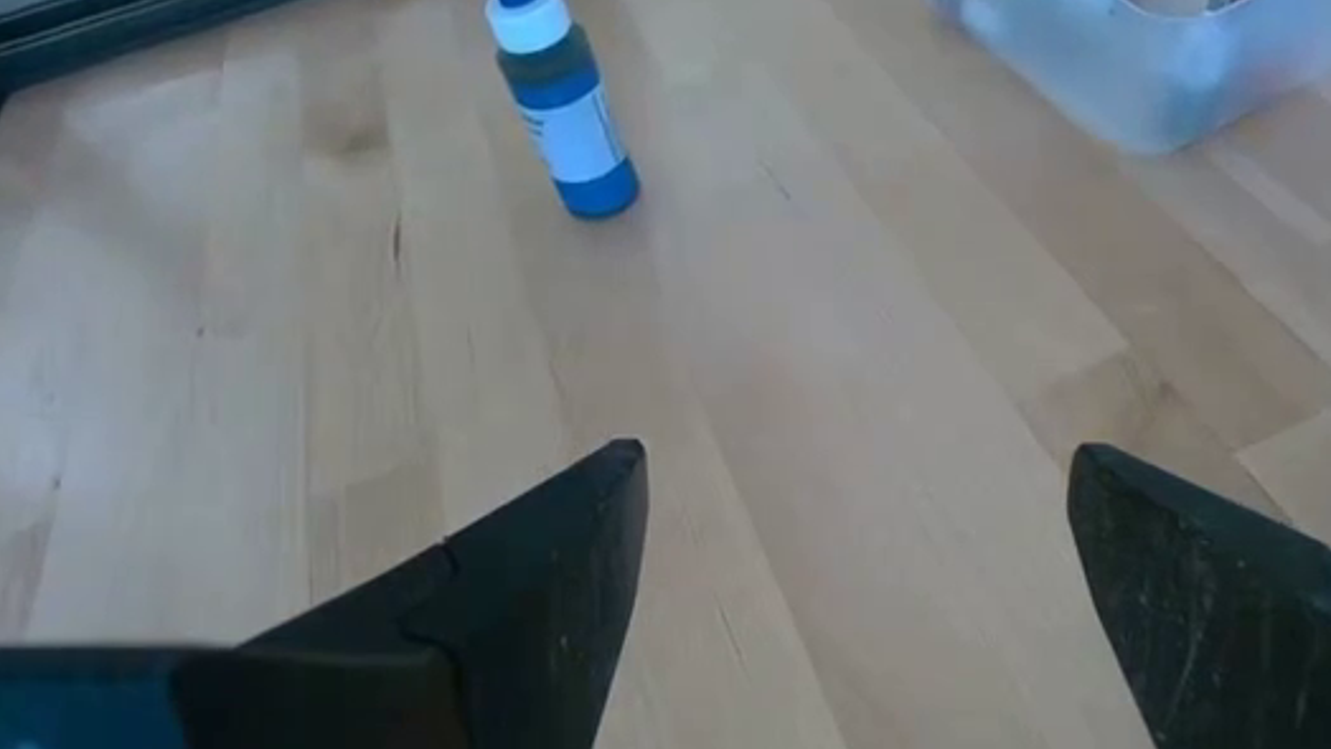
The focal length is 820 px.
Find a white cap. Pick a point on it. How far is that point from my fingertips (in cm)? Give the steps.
Where the fingertips would meet: at (869, 489), depth ≈ 10.9 cm
White cap: at (529, 26), depth ≈ 29.4 cm
Forward = object depth - fingertip depth = 29.4 - 10.9 = 18.5 cm
Right of the fingertips ≈ -10.5 cm
Down from the fingertips ≈ -13.6 cm
Total distance = sqrt(forward^2 + right^2 + down^2) = sqrt(18.5^2 + (-10.5)^2 + (-13.6)^2) = 25.2 cm
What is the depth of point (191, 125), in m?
0.456
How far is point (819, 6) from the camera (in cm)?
43.5
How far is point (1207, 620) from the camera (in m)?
0.078
